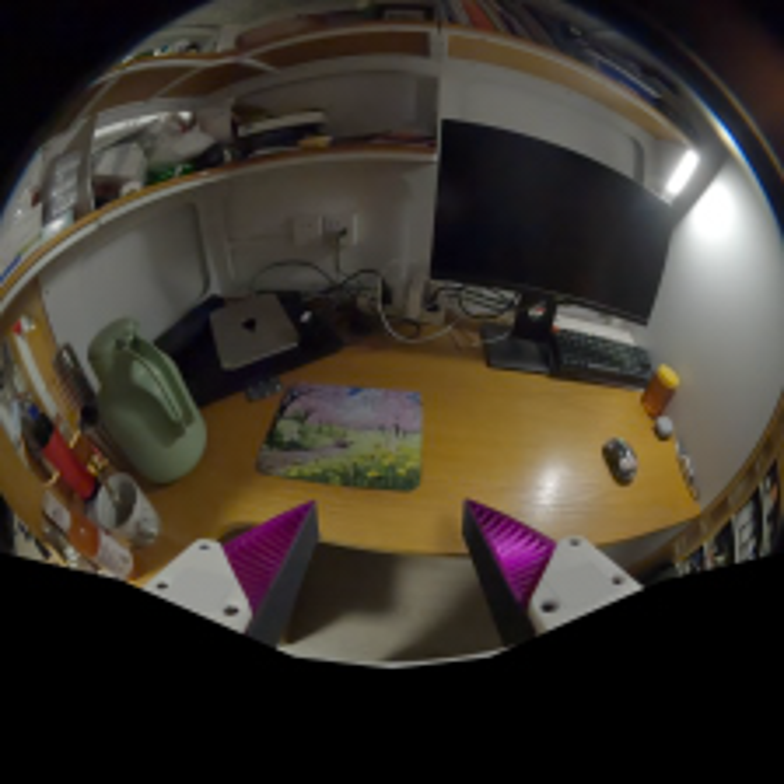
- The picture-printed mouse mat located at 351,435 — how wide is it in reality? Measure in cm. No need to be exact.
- 28 cm
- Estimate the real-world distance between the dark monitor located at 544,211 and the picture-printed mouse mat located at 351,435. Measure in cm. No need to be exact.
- 55 cm
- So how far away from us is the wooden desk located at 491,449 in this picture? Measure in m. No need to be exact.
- 0.51 m
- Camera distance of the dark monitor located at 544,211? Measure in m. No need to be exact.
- 0.45 m
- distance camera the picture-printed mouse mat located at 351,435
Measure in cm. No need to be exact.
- 51 cm
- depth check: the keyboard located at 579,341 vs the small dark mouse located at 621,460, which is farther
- the keyboard
